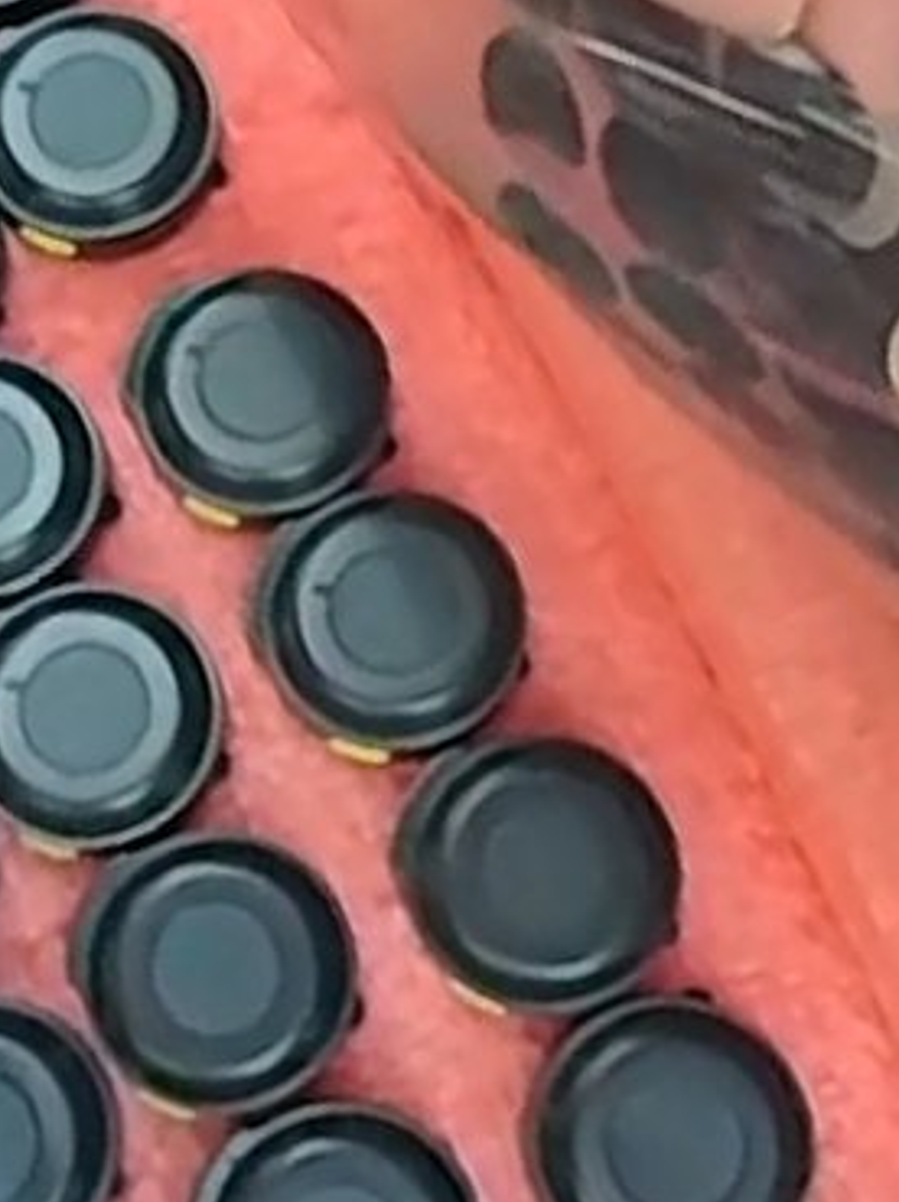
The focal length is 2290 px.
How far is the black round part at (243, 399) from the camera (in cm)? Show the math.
Edges: (124, 394), (392, 394)
True size ≈ 3.2 cm
Apparent size = 392 - 124 = 268 px
Distance = focal length × true size / apparent size = 2290 × 3.2 / 268 = 27.3 cm
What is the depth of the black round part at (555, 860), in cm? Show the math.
Edges: (392, 869), (682, 869)
True size ≈ 3.2 cm
Apparent size = 682 - 392 = 290 px
Distance = focal length × true size / apparent size = 2290 × 3.2 / 290 = 25.3 cm
